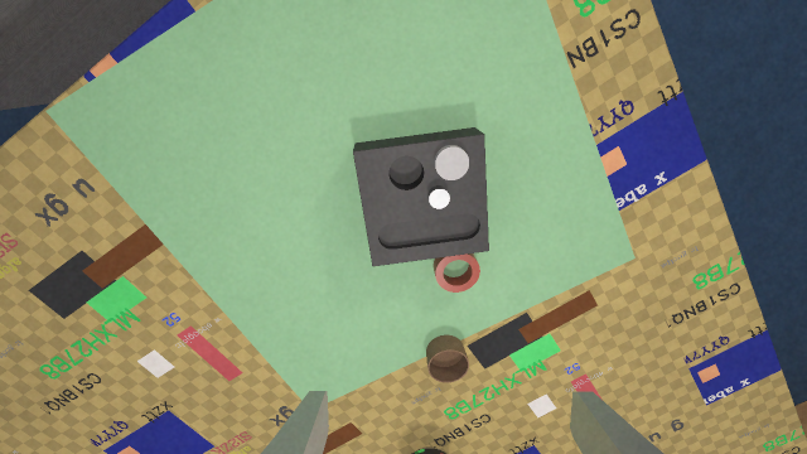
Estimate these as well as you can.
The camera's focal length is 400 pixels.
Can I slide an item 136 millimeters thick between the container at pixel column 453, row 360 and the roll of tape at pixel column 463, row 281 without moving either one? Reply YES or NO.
NO

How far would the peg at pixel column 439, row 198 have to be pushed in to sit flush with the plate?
11 millimeters

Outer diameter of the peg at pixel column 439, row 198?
19 millimeters

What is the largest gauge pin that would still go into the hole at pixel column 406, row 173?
32 millimeters

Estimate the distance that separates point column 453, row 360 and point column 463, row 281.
118 millimeters

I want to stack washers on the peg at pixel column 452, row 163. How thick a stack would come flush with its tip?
9 millimeters

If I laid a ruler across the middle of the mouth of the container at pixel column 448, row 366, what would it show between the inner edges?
46 millimeters

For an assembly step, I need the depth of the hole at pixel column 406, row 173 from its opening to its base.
19 millimeters

